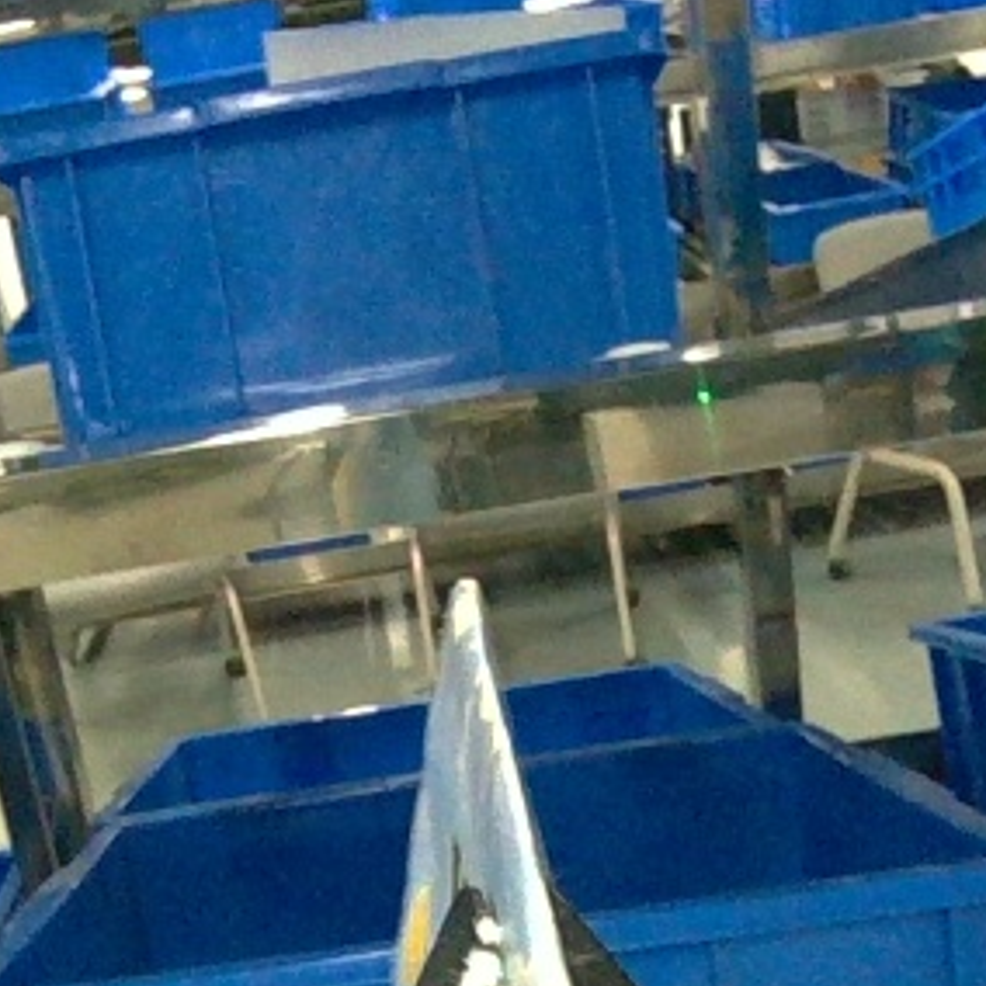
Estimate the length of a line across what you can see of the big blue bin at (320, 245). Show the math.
Physical span ≈ 32.7 cm
Edge pixels: (31, 295), (661, 188)
Span in pixels = √((661 - 31)² + (295 - 188)²) = 639 px
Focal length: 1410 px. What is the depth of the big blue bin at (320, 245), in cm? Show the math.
Distance = focal length · physical span / span in pixels = 1410 · 32.7 / 639 = 72.2 cm
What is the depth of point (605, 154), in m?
0.71
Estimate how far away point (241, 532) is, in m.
0.46
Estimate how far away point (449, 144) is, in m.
0.71
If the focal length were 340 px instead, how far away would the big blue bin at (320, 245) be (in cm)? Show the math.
Distance = focal length · physical span / span in pixels = 340 · 32.7 / 639 = 17.4 cm
